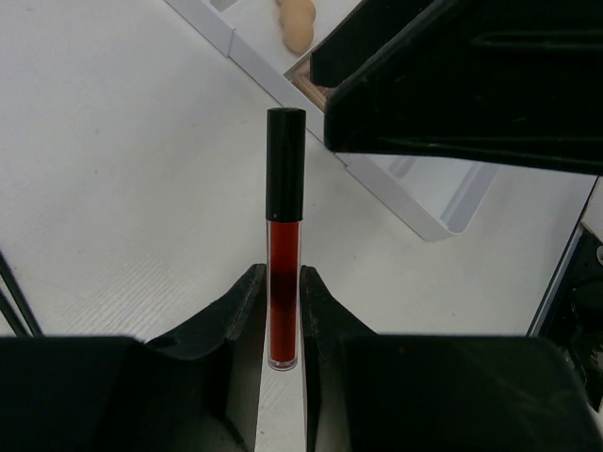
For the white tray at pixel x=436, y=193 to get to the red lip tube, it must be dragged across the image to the left.
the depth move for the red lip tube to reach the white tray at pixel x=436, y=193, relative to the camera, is farther
